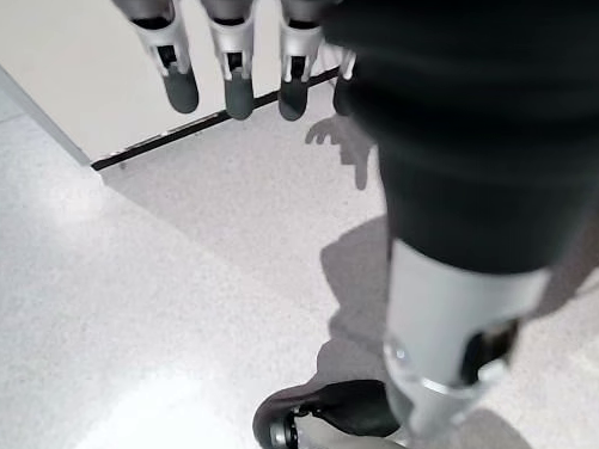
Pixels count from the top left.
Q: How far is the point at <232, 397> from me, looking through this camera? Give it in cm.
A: The camera sees the point at <232, 397> at a depth of 46.7 centimetres.
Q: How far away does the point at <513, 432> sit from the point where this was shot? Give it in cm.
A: The point at <513, 432> sits 49.0 centimetres from the camera.
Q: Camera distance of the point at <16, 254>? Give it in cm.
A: Along the camera's viewing axis, the point at <16, 254> is 50.5 centimetres out.
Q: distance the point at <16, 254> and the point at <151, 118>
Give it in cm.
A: The estimated distance from the point at <151, 118> to the point at <16, 254> is 28.1 centimetres.
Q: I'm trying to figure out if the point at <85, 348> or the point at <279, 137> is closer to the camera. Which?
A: Depth-wise, of the point at <85, 348> and the point at <279, 137>, the nearer is the point at <85, 348>.
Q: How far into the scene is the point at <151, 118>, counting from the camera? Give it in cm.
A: The depth of the point at <151, 118> is 52.7 centimetres.
